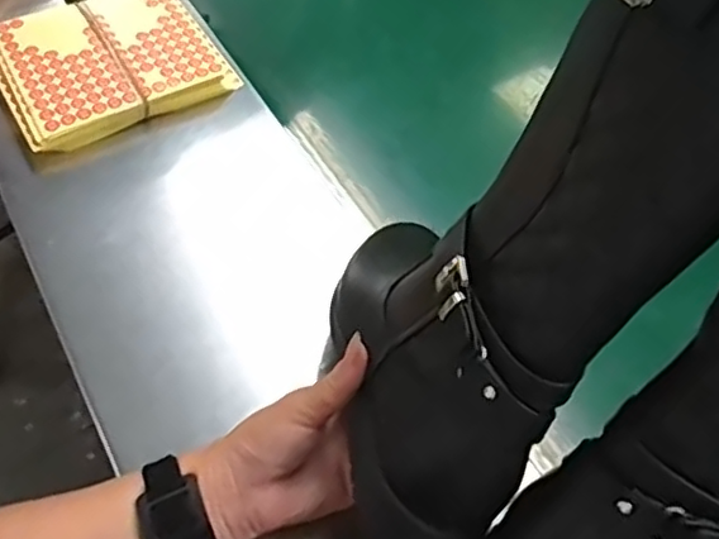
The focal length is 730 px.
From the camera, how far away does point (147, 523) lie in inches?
16.40

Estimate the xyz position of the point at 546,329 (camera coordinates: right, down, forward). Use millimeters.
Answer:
(79, 24, 325)

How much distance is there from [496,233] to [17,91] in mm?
461

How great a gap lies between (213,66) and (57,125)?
0.151m

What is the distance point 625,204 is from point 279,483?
0.851 ft

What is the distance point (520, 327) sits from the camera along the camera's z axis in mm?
335

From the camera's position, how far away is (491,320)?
34.8 cm

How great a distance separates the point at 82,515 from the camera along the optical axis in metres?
0.419

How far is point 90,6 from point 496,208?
496 millimetres

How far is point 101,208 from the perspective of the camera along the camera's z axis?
0.579 metres

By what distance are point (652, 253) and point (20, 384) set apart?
124.2 centimetres

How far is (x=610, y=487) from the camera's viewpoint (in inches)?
12.78

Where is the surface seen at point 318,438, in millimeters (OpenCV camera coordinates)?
(-26, 98, 446)

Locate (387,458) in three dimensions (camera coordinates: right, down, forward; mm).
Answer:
(12, 91, 376)

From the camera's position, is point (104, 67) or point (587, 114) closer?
point (587, 114)

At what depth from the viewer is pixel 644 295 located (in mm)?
300

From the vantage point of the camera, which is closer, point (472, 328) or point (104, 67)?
point (472, 328)

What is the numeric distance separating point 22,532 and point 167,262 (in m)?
0.220

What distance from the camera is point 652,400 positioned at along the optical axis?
0.316 meters

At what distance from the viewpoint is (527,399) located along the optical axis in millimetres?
329
